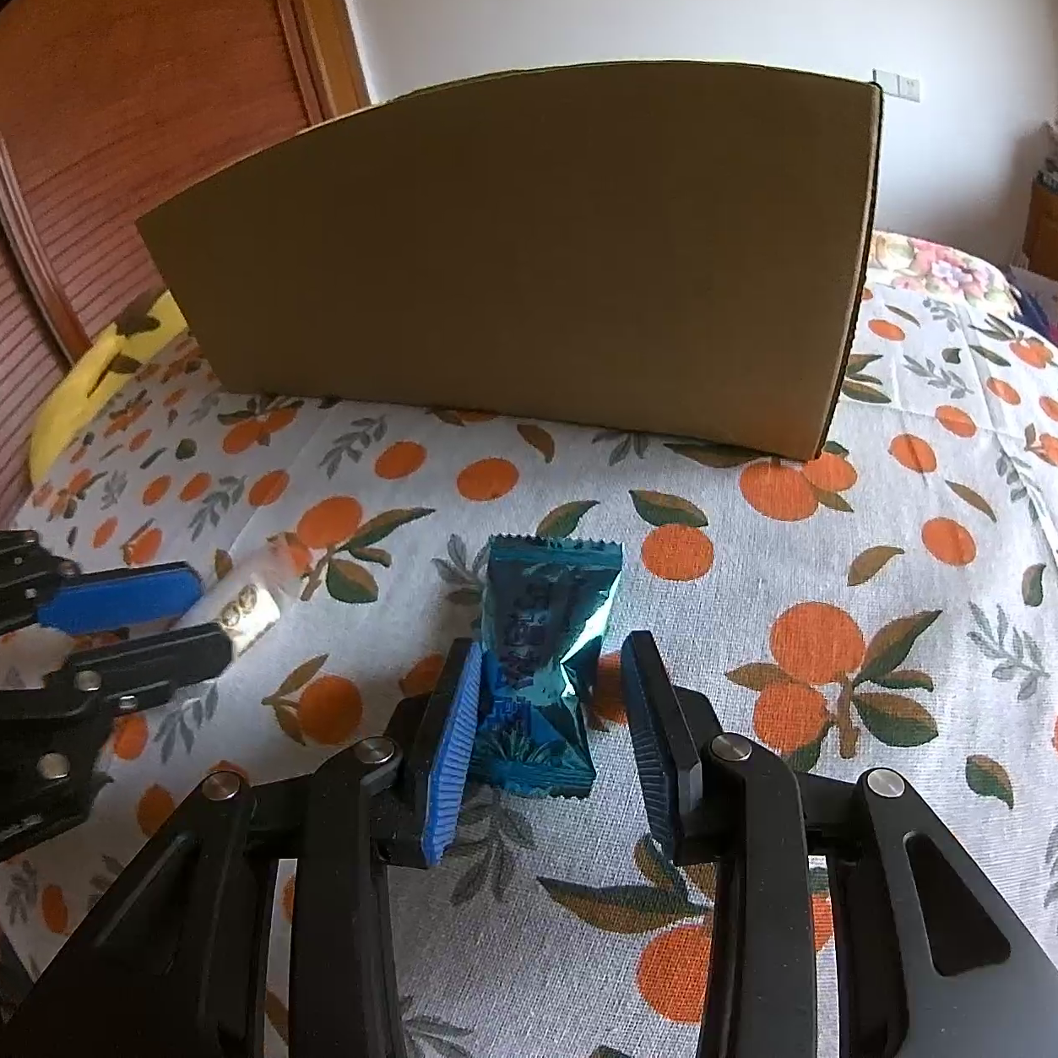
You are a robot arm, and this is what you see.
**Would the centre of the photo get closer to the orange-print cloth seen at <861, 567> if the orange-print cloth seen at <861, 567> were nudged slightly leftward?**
yes

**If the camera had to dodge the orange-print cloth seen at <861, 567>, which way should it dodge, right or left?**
left

